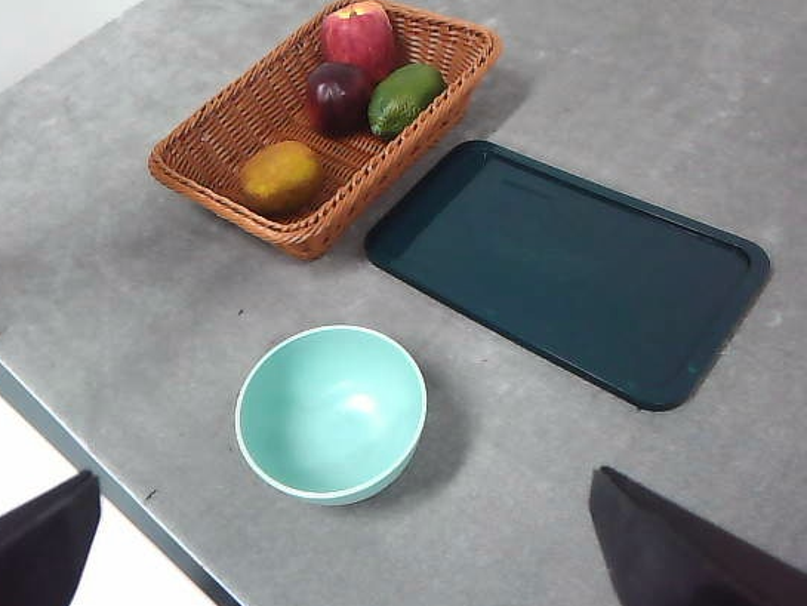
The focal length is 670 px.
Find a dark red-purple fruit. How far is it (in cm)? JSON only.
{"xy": [336, 97], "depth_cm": 58.1}
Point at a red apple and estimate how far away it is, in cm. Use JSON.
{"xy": [362, 37], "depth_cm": 60.3}
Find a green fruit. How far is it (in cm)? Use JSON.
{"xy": [406, 98], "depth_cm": 56.1}
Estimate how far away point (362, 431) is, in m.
0.45
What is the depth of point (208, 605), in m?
0.41
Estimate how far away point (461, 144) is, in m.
0.60
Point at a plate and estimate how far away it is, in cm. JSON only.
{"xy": [569, 267], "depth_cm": 50.3}
